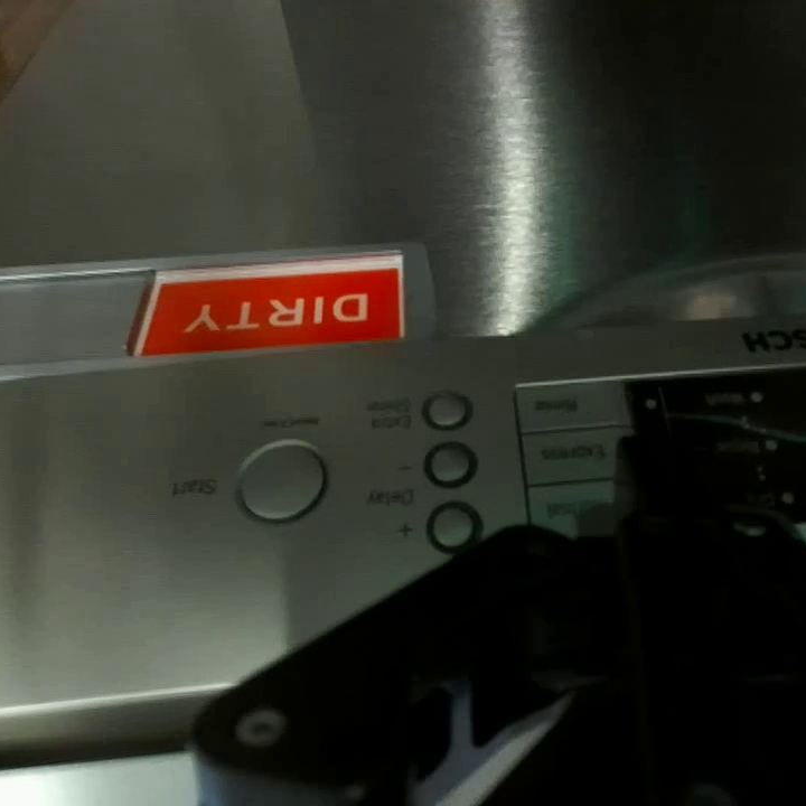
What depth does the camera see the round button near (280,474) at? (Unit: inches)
7.8 in
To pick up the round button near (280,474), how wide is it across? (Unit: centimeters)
2.1 cm
